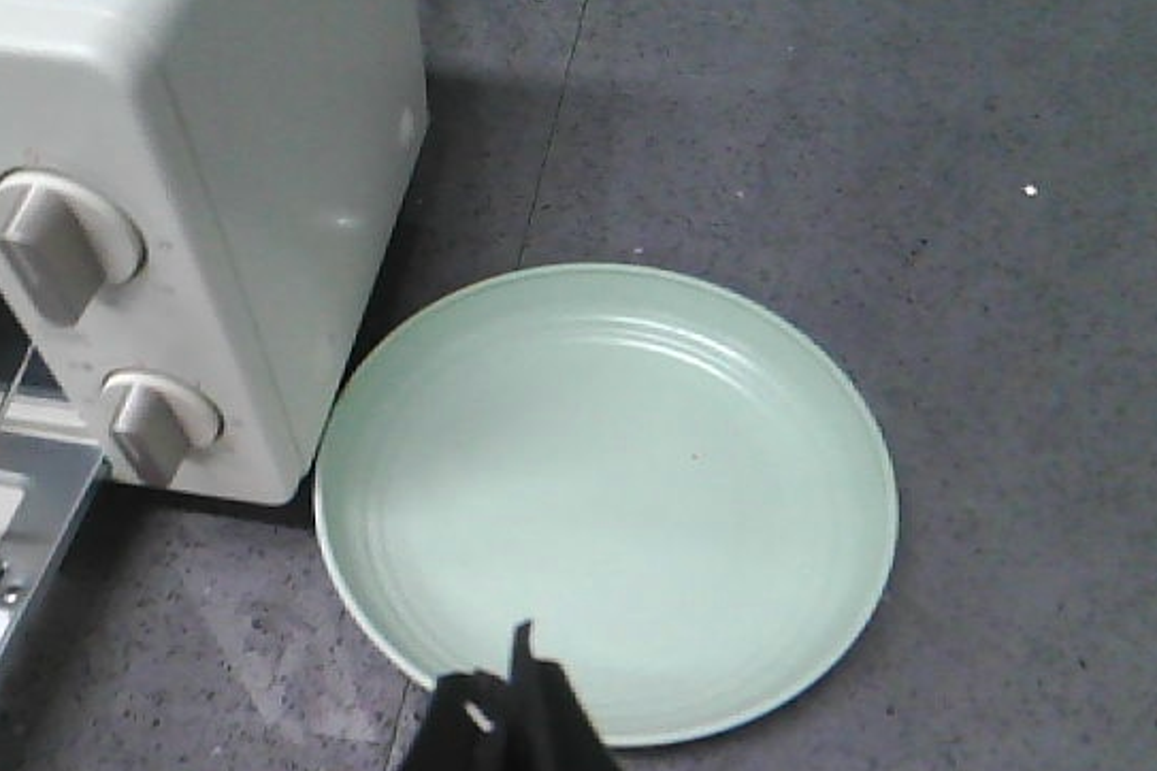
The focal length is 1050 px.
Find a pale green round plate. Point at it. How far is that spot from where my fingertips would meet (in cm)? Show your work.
Where the fingertips would meet: at (510, 750), depth ≈ 11.7 cm
Pale green round plate: at (608, 499), depth ≈ 37.9 cm
Ahead = object depth - fingertip depth = 37.9 - 11.7 = 26.2 cm
Right of the fingertips ≈ 4.2 cm
Down from the fingertips ≈ -1.9 cm
Straight-line distance = √(ahead² + right² + down²) = √(26.2² + 4.2² + (-1.9)²) = 26.6 cm
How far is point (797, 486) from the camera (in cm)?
37.3
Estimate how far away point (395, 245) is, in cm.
46.1
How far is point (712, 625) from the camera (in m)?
0.349
